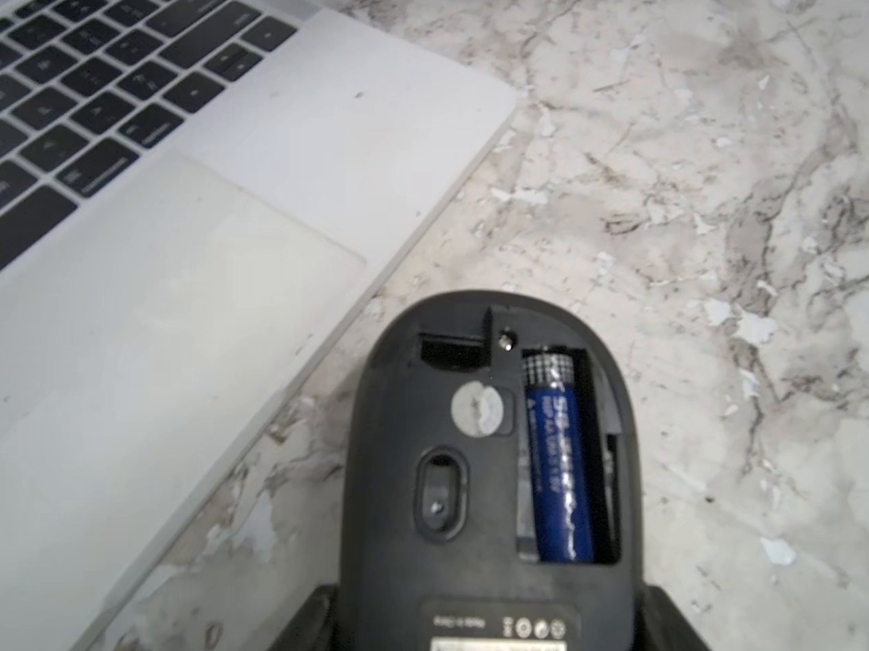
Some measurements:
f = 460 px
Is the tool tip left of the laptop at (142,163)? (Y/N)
N

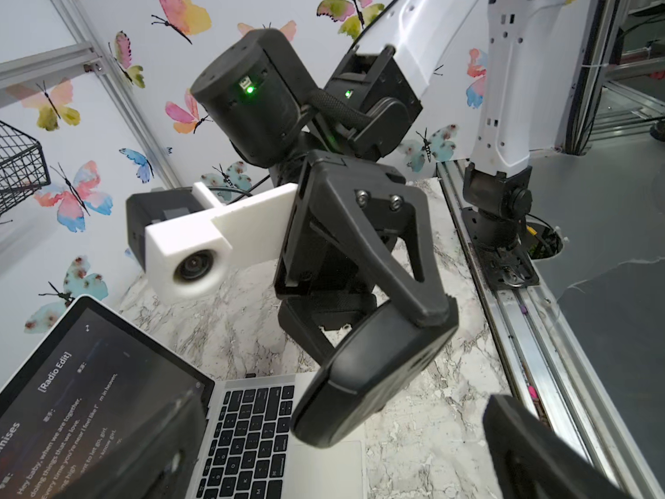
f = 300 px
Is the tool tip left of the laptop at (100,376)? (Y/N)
N

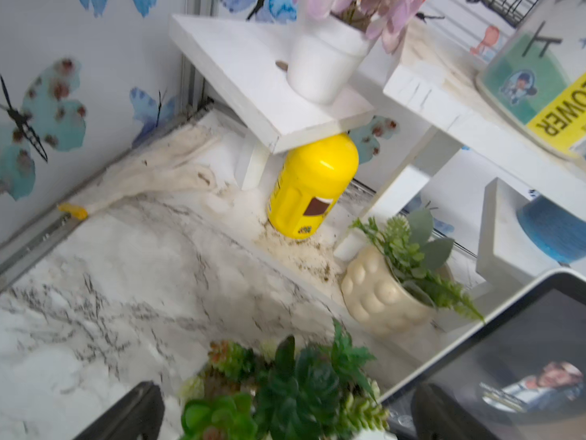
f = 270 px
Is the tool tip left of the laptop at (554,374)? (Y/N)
Y

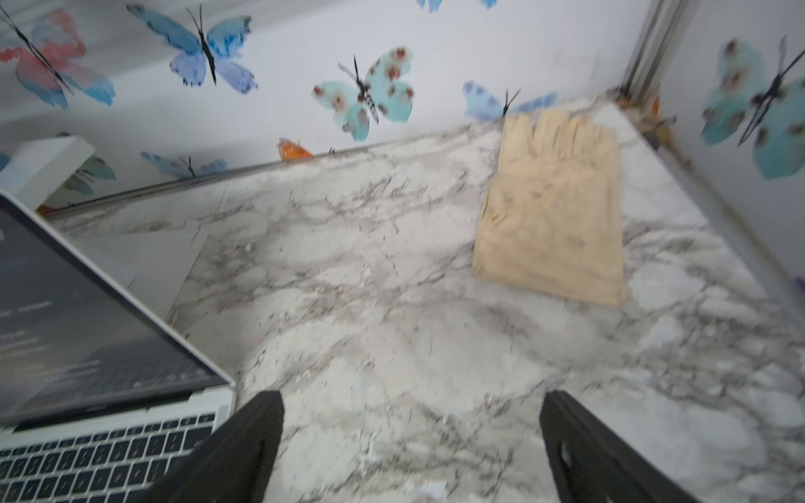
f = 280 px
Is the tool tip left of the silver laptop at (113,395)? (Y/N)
N

